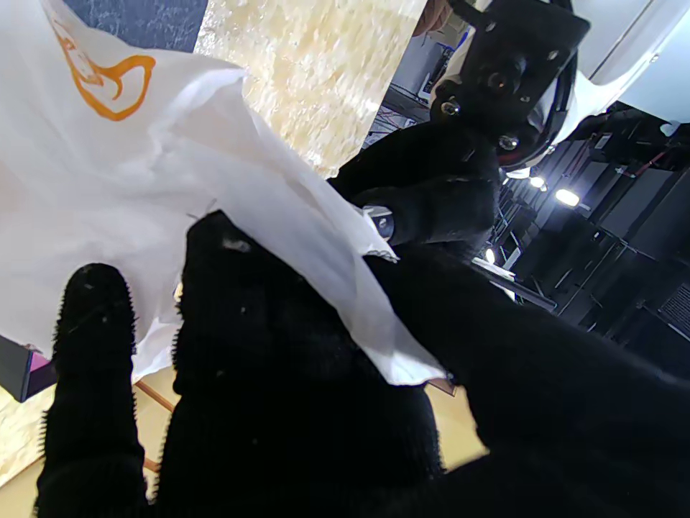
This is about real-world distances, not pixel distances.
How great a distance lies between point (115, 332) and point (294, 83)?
1.423ft

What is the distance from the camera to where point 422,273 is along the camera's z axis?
8.2cm

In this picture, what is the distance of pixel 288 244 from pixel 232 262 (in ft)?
0.046

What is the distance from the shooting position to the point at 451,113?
219mm

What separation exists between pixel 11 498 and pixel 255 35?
1.690 feet

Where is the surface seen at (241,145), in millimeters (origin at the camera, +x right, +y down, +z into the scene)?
(-27, -29, 100)

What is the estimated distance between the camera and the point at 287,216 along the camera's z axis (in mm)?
95

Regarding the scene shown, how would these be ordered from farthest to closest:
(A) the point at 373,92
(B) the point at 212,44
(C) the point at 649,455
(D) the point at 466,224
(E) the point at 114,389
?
(A) the point at 373,92, (B) the point at 212,44, (D) the point at 466,224, (E) the point at 114,389, (C) the point at 649,455

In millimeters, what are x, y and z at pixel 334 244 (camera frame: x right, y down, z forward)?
(-3, -3, 90)

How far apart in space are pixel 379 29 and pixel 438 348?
0.666 m

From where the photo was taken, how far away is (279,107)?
0.471 meters

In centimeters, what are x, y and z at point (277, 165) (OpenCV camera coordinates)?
(-1.7, -2.4, 9.9)

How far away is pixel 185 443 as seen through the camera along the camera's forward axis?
0.248ft

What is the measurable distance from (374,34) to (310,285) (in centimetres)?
63.3

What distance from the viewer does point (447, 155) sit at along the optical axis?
0.196 m

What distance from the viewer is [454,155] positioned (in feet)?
0.641

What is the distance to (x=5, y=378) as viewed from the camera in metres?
0.211

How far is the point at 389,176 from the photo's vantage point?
8.06 inches

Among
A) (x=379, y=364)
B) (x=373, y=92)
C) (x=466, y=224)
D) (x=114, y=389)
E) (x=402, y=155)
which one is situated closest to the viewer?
(x=379, y=364)

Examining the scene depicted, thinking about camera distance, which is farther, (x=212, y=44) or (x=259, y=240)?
(x=212, y=44)

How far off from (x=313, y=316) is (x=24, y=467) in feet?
1.582

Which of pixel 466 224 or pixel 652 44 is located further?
pixel 652 44

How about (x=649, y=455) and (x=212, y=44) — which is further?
(x=212, y=44)
